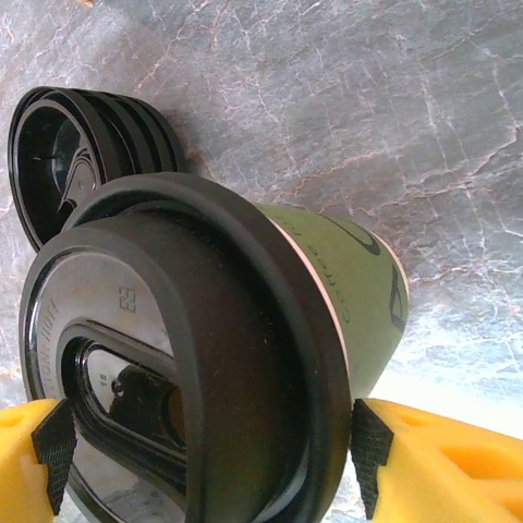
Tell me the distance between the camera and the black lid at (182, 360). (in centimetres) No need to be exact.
7
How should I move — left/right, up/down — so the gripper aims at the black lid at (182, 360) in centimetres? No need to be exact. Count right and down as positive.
(0, -3)
